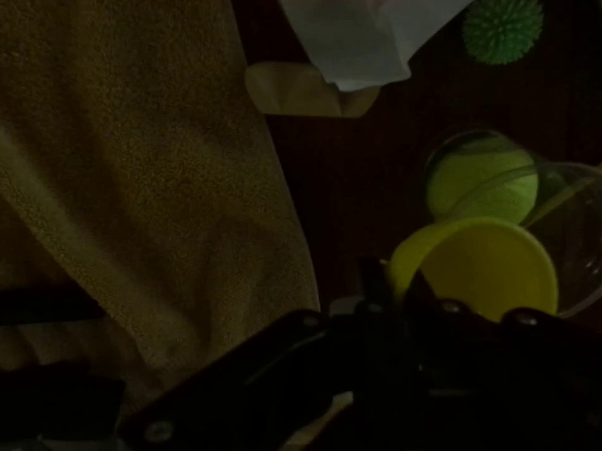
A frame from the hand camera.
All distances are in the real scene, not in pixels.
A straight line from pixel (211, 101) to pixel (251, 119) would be 2.5 cm long.
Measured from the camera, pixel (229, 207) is 29.9 cm away.
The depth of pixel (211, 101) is 26.5 cm.
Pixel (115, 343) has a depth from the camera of 37.0 cm.
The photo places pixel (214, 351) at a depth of 37.1 cm.
